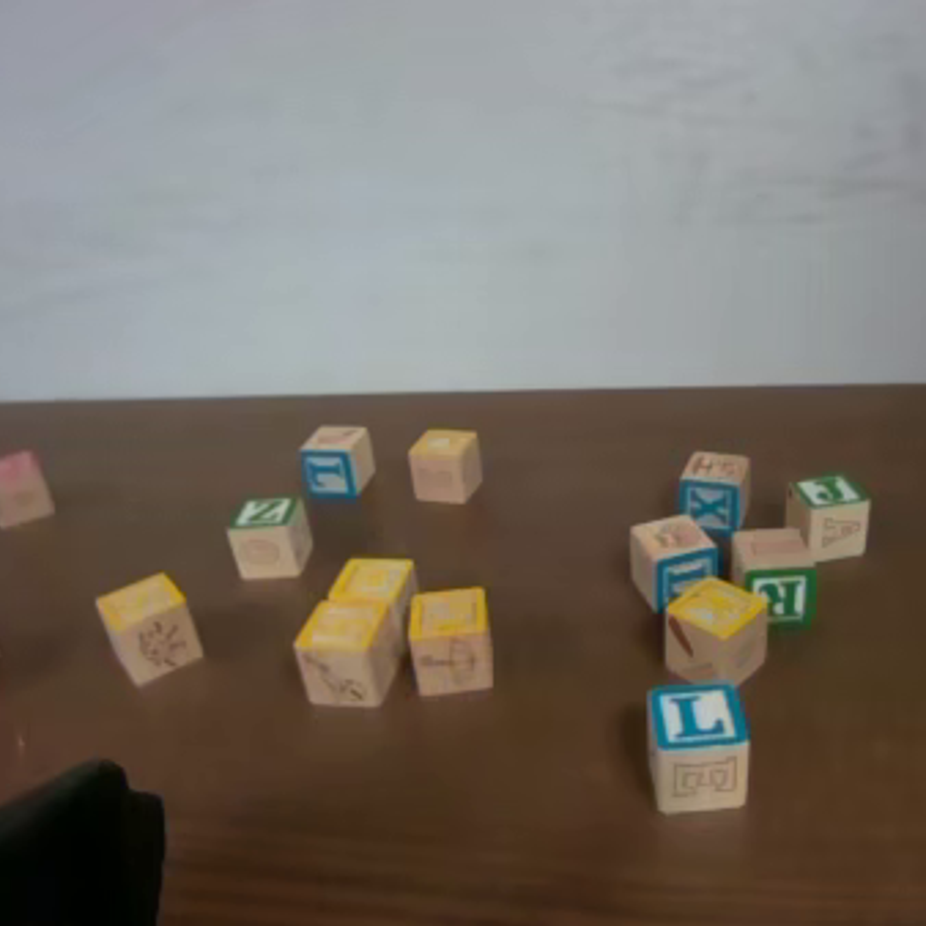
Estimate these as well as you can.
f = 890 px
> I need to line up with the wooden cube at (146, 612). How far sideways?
left: 185 millimetres
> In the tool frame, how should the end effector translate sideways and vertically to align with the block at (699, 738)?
right: 41 millimetres, down: 126 millimetres
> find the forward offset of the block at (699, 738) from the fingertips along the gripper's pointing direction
roughly 162 millimetres
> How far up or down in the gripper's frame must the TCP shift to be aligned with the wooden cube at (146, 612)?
down: 134 millimetres
